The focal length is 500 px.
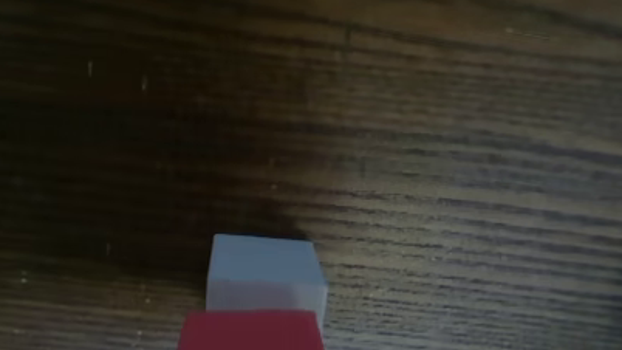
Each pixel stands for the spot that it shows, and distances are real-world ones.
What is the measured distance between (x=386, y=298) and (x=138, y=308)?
68 millimetres

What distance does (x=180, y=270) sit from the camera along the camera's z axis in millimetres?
129

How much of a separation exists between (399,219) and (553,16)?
0.06 metres

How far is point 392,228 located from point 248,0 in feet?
0.22

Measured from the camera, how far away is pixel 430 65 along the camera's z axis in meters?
0.12

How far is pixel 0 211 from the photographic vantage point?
4.66 inches

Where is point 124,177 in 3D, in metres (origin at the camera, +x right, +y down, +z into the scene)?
(-0.047, 0.001, 0.121)

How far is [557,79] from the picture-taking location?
0.428 feet

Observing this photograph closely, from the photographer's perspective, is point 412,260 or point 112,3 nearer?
point 112,3

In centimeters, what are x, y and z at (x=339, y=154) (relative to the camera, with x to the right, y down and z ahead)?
(0.7, -0.5, 12.7)

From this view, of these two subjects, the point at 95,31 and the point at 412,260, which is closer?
the point at 95,31

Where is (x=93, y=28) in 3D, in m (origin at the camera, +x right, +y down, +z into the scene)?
(-0.050, -0.034, 0.112)

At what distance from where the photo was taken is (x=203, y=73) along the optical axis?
11.8 centimetres

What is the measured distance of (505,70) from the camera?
0.13 meters

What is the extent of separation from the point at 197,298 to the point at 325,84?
0.07 meters

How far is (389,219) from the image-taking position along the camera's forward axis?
5.24 inches

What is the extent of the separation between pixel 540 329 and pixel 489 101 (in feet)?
0.22

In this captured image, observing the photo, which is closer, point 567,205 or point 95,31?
point 95,31

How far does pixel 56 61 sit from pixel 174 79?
2.8 centimetres

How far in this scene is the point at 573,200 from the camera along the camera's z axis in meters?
0.14

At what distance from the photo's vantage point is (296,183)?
0.13 meters
